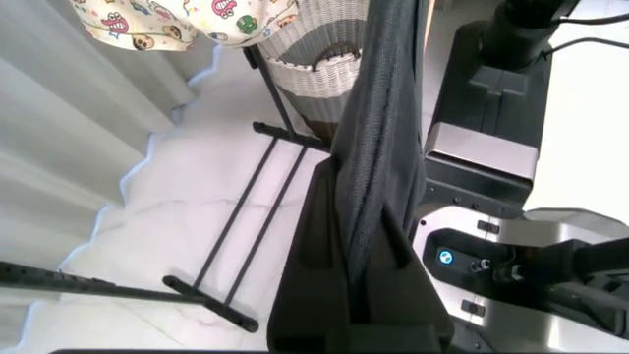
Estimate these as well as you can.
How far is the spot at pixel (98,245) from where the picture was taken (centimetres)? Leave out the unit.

132.7

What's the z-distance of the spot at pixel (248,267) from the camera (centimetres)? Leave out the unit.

117.0

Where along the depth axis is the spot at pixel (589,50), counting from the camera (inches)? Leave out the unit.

45.1

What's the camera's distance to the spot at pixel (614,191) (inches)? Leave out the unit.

37.7

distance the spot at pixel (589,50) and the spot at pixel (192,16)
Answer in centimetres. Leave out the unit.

135.8

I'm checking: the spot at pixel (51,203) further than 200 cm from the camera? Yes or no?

no

